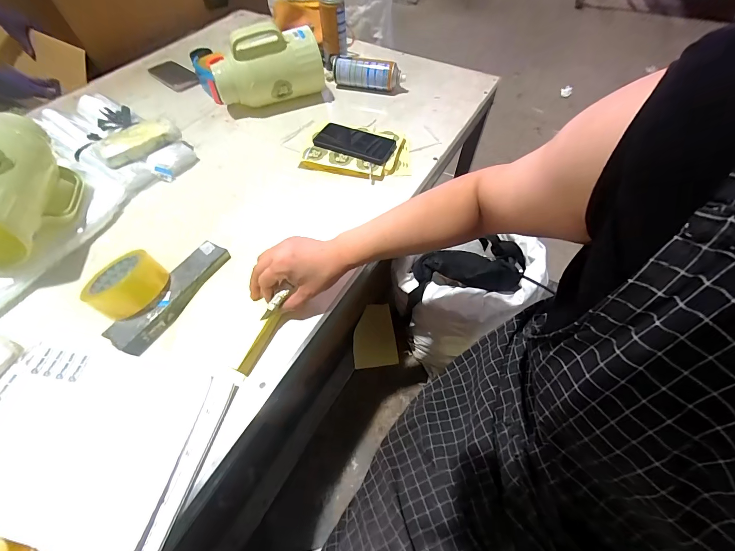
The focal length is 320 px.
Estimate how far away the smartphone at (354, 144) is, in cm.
67.2
